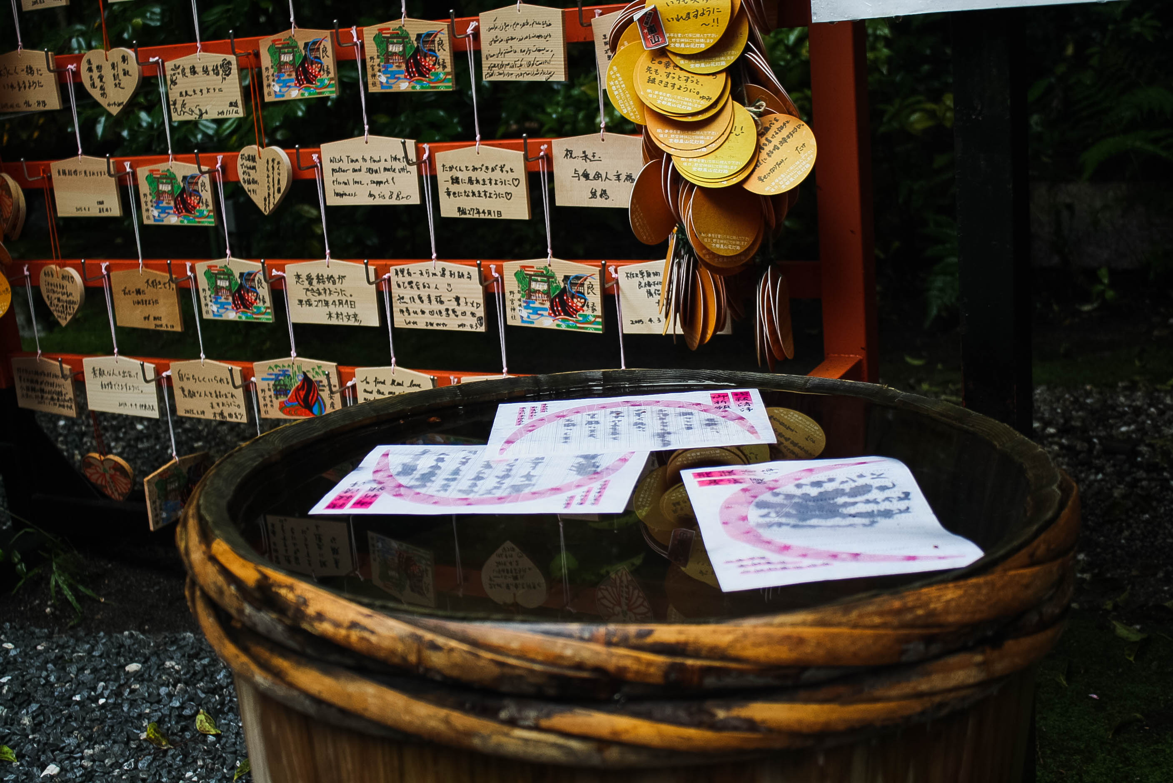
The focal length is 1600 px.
Operator: Check which of the paper fortune slip @ <483, 483> and the white string @ <473, 85> is farther from the camera. Answer in JSON.
Robot: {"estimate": "white string"}
Operator: What's the length of the vector from the paper fortune slip @ <483, 483> to the gold wooden charm disc @ <675, 85>? Give it in metres. Answer in JSON.
Robot: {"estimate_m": 0.42}
Operator: Relative to the camera, is the hanging wooden tablet @ <554, 294> nearer than the gold wooden charm disc @ <675, 85>? Answer in JSON.
Robot: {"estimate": false}
Operator: please estimate depth for pixel <358, 535>
Give it in metres. Answer in JSON.
Robot: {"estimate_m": 0.97}
